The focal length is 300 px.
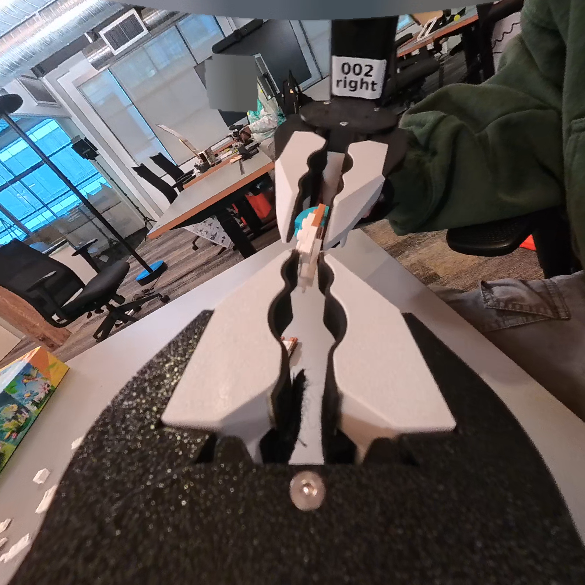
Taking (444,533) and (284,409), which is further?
(284,409)

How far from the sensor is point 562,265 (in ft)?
1.31

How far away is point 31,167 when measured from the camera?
15.479ft

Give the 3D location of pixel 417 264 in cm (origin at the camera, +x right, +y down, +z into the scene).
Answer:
(59.7, -13.6, 137.5)

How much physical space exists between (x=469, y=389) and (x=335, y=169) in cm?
19.3

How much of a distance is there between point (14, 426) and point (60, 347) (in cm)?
332.9

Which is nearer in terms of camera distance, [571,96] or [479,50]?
[571,96]

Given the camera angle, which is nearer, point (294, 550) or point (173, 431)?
point (294, 550)

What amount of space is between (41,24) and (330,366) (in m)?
5.72

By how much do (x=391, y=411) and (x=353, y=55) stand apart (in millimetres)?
239

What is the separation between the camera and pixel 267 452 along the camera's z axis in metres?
0.22

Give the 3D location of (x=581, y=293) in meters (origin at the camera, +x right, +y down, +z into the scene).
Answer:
(0.279, 0.001, 0.272)

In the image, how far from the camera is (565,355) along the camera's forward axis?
245 mm

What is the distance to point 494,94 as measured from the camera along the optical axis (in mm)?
265

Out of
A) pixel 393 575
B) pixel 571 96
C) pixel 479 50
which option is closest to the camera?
pixel 393 575

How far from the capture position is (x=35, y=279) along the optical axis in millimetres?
2232

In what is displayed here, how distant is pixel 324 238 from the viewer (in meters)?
0.15

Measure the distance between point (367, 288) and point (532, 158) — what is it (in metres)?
0.28

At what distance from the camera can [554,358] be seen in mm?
248

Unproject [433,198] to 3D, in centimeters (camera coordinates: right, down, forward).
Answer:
(13.9, -9.2, 28.1)

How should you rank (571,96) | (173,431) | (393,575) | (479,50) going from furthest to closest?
(479,50)
(571,96)
(173,431)
(393,575)

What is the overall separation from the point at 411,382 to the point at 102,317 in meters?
3.73

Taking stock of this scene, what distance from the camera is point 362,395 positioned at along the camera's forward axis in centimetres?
7.0
